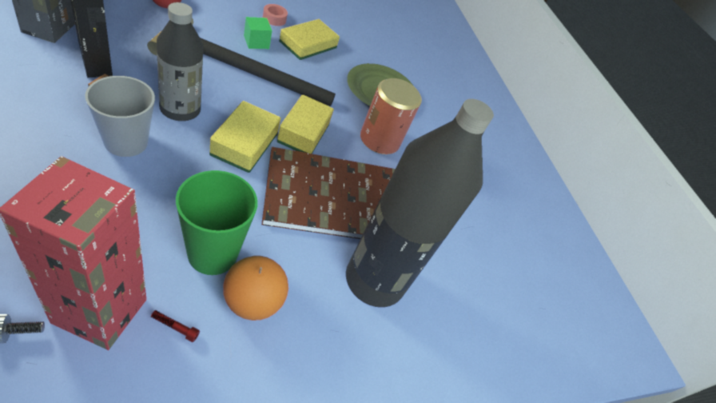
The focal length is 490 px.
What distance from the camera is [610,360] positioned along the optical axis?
699 millimetres

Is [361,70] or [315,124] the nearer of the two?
[315,124]

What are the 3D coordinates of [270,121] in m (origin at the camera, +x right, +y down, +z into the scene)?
(-0.136, -0.125, 0.756)

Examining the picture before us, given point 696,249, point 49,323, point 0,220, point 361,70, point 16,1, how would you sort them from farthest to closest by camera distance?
point 361,70, point 16,1, point 696,249, point 0,220, point 49,323

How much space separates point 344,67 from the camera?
96.0cm

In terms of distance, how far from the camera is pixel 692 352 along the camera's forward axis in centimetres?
69.9

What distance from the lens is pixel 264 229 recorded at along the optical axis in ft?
2.211

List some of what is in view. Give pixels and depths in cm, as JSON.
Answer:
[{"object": "bottle", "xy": [180, 65], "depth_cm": 67.7}, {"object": "sponge", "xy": [308, 38], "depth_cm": 93.8}, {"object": "cup", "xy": [215, 211], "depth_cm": 61.3}]

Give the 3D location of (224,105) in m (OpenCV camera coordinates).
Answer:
(-0.220, -0.159, 0.804)

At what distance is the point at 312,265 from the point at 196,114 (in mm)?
313

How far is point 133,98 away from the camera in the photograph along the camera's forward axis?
68.3 centimetres

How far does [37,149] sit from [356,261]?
1.486ft

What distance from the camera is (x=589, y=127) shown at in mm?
869

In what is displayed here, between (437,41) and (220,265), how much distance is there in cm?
78.0

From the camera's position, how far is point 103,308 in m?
0.462

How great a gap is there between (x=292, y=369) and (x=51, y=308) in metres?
0.260

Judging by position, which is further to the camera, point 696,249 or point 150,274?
point 696,249

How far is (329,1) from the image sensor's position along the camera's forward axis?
1.100 m
